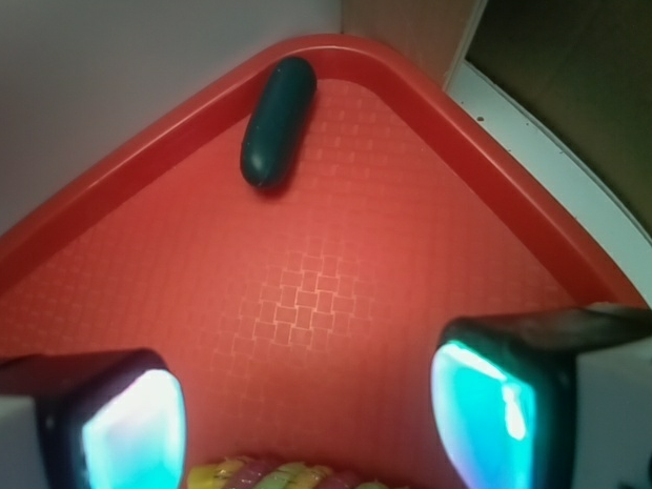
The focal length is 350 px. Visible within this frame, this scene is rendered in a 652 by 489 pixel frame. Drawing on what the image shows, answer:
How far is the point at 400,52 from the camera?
0.171 metres

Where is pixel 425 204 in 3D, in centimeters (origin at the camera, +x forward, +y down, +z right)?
(16.8, -1.9, 4.8)

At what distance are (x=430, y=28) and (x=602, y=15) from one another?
0.226 ft

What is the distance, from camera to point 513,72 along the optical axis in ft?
0.583

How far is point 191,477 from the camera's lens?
0.415ft

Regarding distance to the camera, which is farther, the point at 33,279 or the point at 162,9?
the point at 33,279

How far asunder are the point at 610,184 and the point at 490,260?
0.080 meters

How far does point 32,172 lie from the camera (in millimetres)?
152

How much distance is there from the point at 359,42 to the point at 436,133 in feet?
0.203

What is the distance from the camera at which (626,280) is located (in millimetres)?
138

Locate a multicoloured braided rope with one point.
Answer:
(296, 482)

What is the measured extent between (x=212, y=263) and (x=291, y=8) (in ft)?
0.440

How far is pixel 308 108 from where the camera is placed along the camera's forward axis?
0.171 meters

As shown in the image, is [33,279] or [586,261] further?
[33,279]

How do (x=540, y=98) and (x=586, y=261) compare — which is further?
(x=540, y=98)

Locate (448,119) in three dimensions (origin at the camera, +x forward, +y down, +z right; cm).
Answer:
(16.2, -5.8, 5.7)

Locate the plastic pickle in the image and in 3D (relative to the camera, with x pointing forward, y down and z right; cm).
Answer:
(278, 120), at (15.9, -5.7, -2.2)

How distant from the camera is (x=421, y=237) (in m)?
0.163

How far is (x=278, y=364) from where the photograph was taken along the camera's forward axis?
0.491 feet
